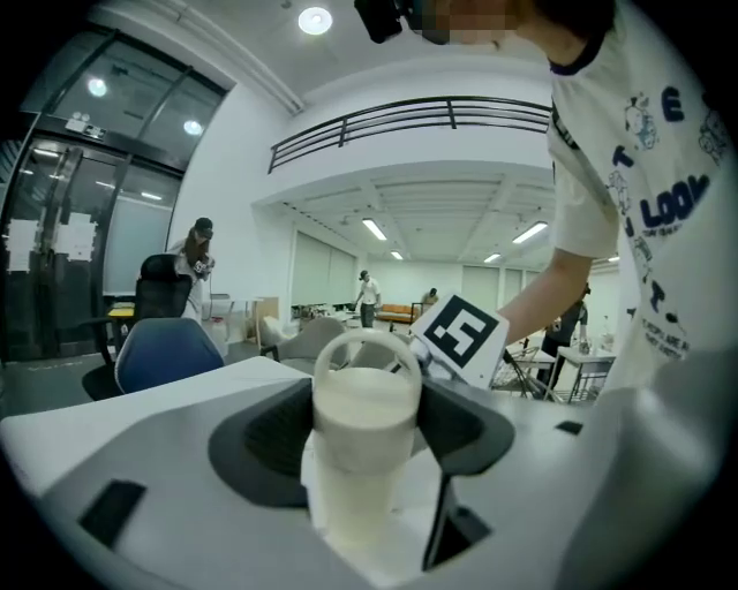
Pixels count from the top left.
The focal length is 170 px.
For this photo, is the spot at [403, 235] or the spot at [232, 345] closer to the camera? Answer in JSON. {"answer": "spot at [232, 345]"}
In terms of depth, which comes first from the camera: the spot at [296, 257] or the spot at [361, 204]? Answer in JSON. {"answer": "spot at [361, 204]"}
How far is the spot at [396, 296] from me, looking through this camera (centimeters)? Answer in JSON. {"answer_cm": 620}
